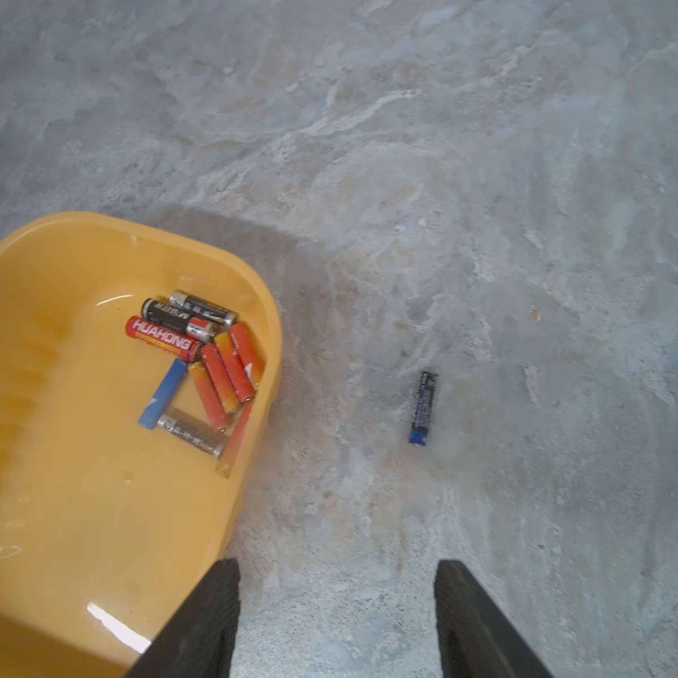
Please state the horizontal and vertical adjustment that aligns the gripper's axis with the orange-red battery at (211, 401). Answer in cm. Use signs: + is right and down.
(-7.9, 4.0)
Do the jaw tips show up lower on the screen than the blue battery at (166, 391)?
yes
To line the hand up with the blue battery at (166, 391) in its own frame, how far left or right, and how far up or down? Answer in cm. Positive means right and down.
(-10.9, 3.7)
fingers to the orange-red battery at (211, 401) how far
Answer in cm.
16.3
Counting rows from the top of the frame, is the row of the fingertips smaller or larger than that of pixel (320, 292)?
larger
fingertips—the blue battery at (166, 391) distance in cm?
18.3
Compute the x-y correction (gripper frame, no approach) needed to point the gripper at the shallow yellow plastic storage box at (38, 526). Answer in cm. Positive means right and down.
(-18.4, 10.1)
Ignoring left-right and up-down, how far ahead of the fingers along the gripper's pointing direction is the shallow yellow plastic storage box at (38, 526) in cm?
10.1
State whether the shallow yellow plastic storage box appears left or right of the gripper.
left
